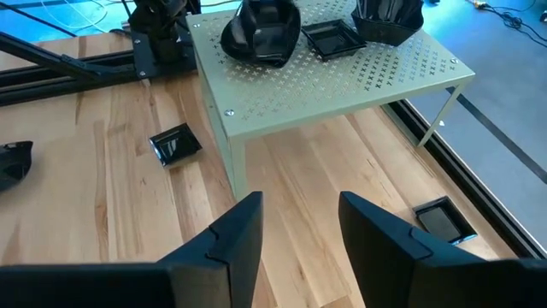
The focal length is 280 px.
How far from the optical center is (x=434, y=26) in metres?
2.407

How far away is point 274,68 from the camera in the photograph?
1.073 ft

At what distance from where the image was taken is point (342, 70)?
33.4 cm

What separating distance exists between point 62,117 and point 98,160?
12.4cm

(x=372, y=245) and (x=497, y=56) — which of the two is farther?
(x=497, y=56)

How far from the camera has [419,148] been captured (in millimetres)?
464

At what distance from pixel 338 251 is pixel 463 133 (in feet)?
5.560

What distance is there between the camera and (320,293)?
32.7 centimetres

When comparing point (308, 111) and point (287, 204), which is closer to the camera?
point (308, 111)

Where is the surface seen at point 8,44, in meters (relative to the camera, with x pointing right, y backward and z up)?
(-0.401, -0.406, 0.162)

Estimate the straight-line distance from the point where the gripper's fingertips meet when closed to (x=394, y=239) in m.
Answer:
0.046

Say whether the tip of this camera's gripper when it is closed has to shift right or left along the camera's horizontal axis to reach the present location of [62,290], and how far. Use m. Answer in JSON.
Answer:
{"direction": "left", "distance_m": 0.038}

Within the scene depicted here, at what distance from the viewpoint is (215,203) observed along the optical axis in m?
0.387

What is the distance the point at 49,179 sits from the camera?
0.395 m

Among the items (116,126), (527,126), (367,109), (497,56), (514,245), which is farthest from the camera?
(497,56)

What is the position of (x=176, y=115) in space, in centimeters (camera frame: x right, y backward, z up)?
(-17.9, -48.0, 6.8)

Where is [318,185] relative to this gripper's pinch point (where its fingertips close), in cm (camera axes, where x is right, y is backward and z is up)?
(4.8, -30.3, -2.7)

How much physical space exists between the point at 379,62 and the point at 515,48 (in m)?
2.748

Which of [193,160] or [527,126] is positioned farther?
[527,126]

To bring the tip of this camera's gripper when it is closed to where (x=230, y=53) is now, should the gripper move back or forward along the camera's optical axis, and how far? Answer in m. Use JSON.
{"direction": "forward", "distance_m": 0.195}

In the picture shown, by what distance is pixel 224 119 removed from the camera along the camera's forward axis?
0.276 metres

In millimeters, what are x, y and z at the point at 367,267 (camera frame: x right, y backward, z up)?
(26, -81, -33)

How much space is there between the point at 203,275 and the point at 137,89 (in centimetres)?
54.8

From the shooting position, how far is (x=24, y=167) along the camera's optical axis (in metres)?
0.383

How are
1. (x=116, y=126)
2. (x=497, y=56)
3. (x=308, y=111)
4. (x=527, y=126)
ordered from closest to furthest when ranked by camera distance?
1. (x=308, y=111)
2. (x=116, y=126)
3. (x=527, y=126)
4. (x=497, y=56)

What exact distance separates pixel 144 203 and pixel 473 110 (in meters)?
2.056

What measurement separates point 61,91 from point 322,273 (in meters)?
0.533
